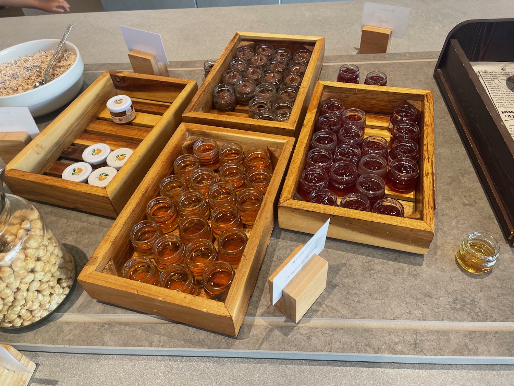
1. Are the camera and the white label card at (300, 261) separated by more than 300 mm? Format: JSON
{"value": true}
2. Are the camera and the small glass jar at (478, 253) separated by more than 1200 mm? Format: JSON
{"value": false}
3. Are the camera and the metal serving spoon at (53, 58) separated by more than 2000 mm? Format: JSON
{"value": false}
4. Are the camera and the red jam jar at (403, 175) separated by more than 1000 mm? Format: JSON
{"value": false}
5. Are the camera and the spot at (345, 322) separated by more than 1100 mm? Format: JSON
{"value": false}
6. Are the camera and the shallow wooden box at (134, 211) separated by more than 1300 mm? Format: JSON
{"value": false}
